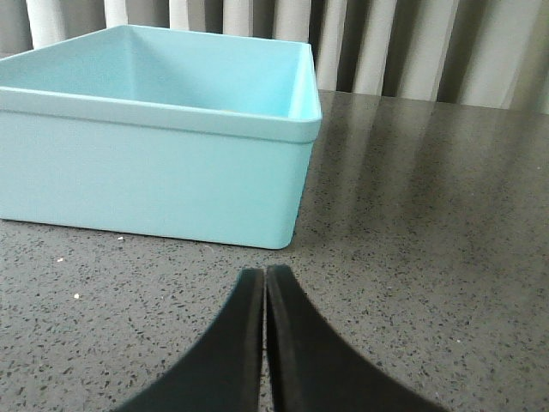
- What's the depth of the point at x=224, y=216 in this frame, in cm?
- 28.9 cm from the camera.
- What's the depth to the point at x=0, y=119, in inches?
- The point at x=0, y=119 sits about 10.2 in away.
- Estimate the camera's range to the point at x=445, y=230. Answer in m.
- Somewhere near 0.354 m.
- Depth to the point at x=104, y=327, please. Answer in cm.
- It's about 23.7 cm away.
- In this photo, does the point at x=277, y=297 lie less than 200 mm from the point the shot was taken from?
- Yes
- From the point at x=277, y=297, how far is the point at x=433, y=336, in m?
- 0.191 m or so.
